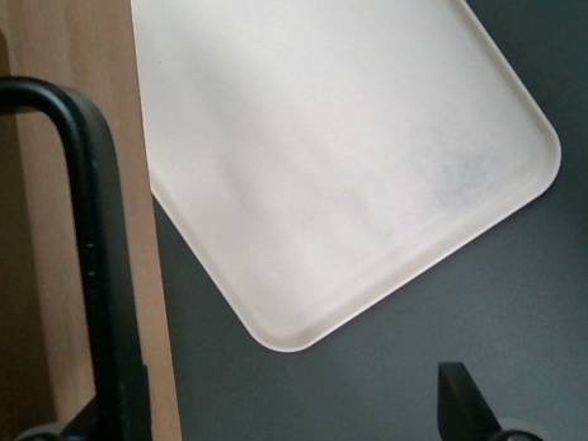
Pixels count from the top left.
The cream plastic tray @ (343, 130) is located 23.8 centimetres from the end effector's fingertips.
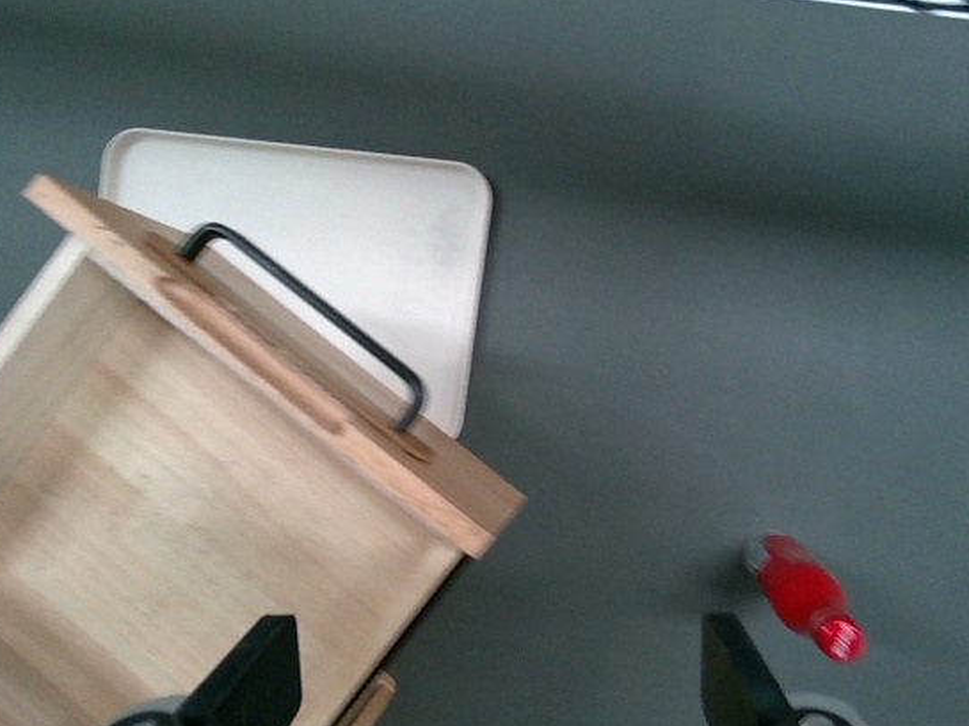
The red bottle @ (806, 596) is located 39.1 centimetres from the end effector's fingertips.
